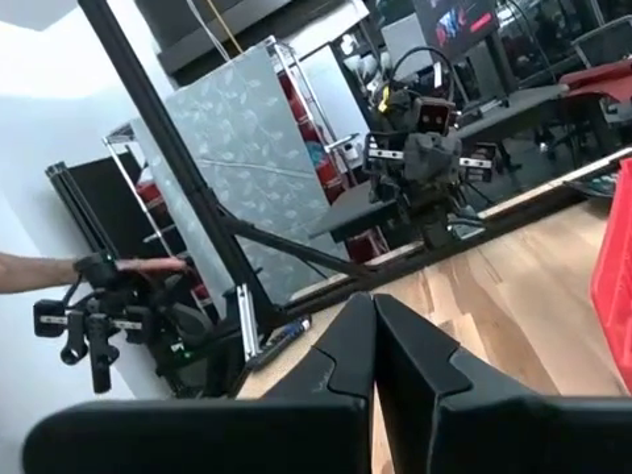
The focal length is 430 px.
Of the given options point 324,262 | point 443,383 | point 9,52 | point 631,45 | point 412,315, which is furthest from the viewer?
point 9,52

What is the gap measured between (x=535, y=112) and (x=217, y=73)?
70.01 inches

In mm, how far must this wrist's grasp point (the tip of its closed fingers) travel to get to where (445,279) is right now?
590

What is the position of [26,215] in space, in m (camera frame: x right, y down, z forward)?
(-1.719, -0.130, 2.615)

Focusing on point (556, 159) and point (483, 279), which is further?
point (556, 159)

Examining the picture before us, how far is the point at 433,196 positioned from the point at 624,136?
318.5 centimetres

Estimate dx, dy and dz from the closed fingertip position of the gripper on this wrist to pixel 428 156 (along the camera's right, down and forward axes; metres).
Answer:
(0.134, -0.126, 0.453)

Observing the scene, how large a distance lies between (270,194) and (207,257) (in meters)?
0.542

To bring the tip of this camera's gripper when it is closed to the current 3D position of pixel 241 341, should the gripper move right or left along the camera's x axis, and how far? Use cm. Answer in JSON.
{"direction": "left", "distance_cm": 15.9}

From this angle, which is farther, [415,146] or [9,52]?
[9,52]

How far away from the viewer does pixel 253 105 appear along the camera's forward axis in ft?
7.664

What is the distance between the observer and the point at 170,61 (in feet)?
11.746

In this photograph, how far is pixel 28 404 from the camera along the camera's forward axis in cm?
279.6

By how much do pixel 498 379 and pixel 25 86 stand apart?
344.5 centimetres

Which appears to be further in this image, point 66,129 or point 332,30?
point 332,30

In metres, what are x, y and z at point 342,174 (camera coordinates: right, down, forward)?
(0.168, -0.380, 2.595)

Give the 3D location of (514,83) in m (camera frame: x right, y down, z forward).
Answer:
(0.683, -0.528, 1.428)

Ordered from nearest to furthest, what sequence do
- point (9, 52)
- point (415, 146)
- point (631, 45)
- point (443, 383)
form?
1. point (443, 383)
2. point (415, 146)
3. point (631, 45)
4. point (9, 52)

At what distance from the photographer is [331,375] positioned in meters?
0.064

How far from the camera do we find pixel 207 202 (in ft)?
2.575

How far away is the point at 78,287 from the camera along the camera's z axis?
76.8 cm

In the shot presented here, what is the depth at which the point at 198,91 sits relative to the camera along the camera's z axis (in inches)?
93.24

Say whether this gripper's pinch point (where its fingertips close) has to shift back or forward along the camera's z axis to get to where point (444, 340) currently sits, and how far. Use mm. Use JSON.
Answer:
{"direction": "back", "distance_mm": 32}

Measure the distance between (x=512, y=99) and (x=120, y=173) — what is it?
2.524 m

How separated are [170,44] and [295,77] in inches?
63.22

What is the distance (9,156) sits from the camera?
2.624 metres

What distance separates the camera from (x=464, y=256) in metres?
0.721
